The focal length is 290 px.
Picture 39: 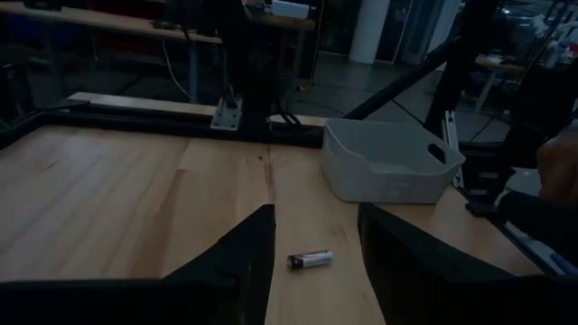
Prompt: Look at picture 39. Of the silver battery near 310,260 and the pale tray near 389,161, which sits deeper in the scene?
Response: Probably the pale tray.

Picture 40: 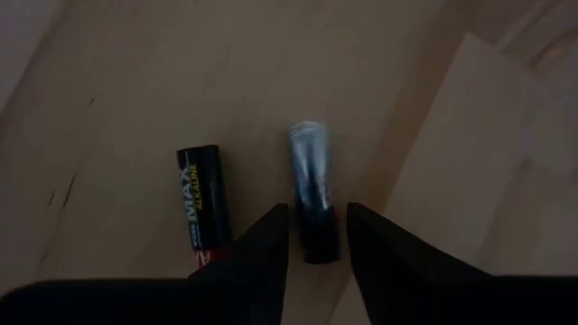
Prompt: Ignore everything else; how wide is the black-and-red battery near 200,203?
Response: That'd be about 1.4cm.

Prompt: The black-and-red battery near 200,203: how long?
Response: Roughly 3.4cm.

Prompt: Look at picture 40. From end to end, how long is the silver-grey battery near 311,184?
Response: It's 5.3cm long.

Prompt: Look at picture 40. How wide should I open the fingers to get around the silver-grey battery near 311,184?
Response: Maybe 1.2cm.

